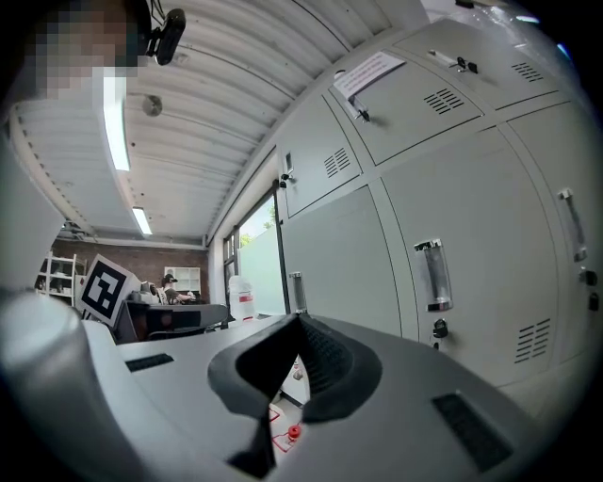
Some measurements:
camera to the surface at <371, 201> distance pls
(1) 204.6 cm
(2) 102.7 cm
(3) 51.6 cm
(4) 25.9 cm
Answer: 4
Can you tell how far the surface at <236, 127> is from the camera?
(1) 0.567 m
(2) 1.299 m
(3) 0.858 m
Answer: 2
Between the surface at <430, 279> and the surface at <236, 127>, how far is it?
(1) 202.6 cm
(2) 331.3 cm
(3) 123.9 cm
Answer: 1
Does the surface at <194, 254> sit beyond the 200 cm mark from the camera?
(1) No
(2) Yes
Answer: 2
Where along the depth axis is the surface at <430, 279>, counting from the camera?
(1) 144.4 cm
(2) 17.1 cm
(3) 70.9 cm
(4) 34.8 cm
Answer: 2
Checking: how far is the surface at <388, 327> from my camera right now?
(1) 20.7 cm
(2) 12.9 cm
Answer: 1
